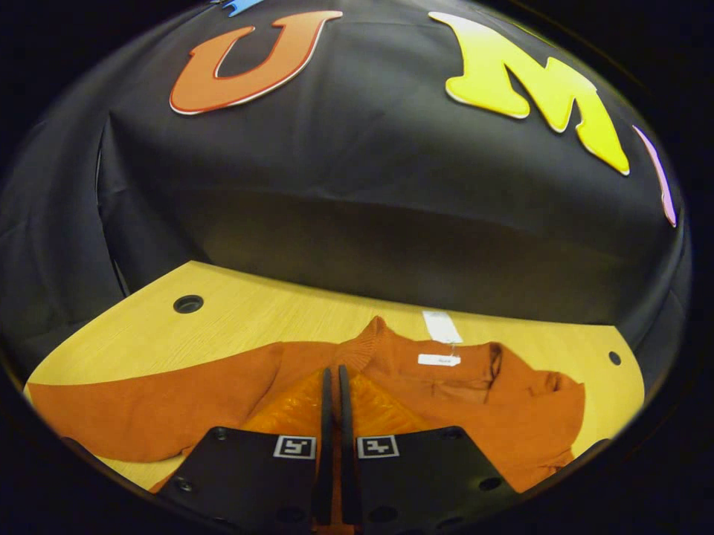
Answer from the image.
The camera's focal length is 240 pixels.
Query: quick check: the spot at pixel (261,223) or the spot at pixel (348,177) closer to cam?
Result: spot at pixel (348,177)
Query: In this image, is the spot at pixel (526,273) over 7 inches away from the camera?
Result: Yes.
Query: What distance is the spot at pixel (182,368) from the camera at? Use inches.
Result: 7.8
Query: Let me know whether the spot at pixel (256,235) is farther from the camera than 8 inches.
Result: Yes.
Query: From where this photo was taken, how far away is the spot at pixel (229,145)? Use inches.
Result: 10.2
